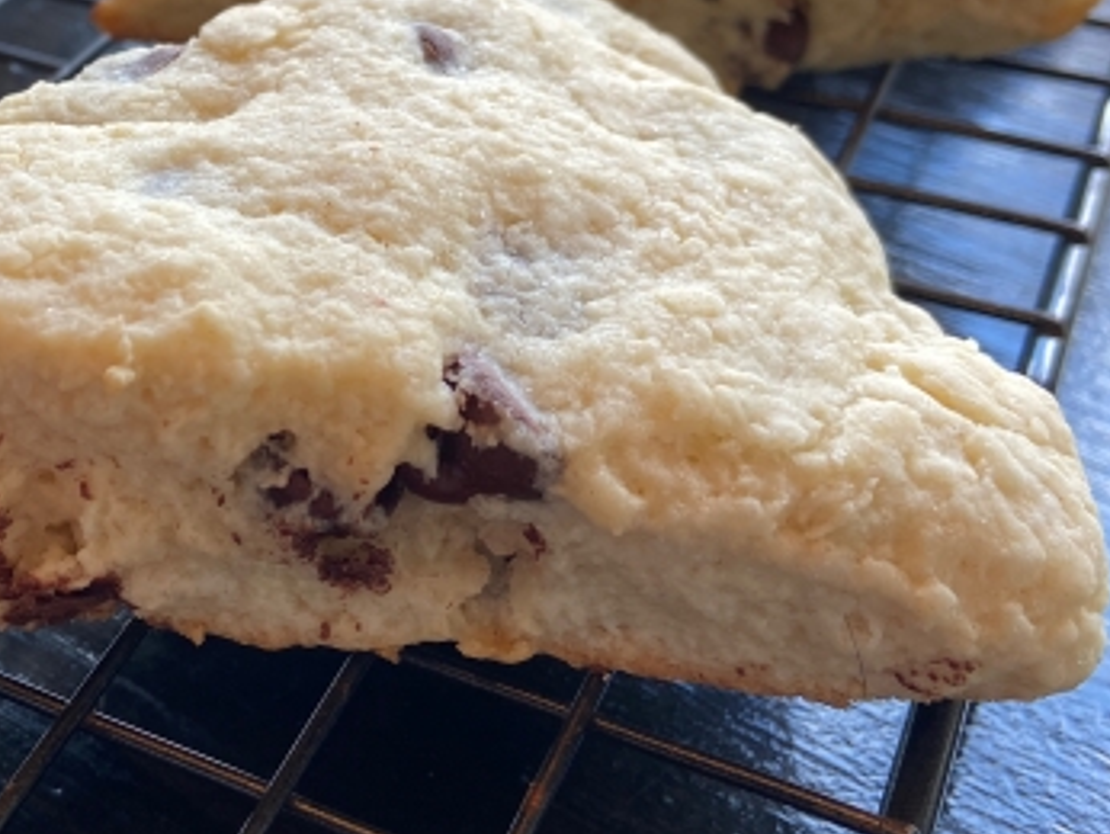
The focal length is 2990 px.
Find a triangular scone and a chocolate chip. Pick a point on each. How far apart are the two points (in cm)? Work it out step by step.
Triangular scone: at (328, 380), depth ~ 19.5 cm
Chocolate chip: at (482, 444), depth ~ 19.6 cm
Difference across the image ~ 1.1 cm
Depth difference = 19.6 - 19.5 = 0.1 cm
Distance = sqrt(difference across the image**2 + depth difference**2) = sqrt(1.1**2 + 0.1**2) = 1.1 cm
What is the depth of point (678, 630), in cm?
20.2
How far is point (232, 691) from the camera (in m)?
0.210
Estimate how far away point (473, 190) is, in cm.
21.2
